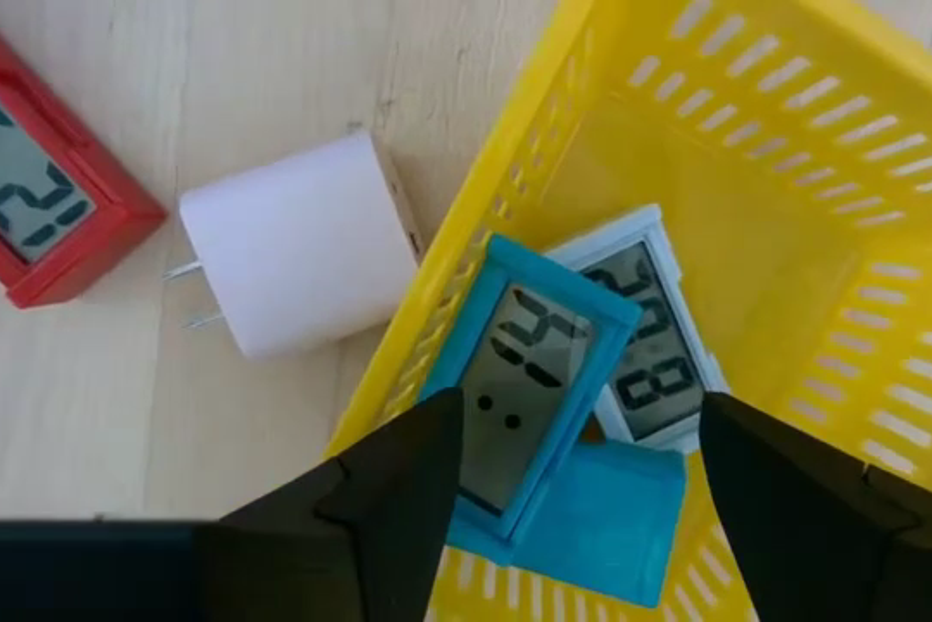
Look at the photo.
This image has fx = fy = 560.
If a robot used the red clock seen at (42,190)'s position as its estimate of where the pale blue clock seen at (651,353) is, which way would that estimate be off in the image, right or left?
left

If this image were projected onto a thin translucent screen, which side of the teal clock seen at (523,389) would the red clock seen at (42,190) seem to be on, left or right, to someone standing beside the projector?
left

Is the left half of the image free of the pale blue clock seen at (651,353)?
yes

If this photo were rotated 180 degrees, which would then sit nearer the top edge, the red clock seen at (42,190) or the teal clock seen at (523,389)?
the teal clock

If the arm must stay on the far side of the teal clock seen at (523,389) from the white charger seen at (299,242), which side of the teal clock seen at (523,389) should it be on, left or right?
right

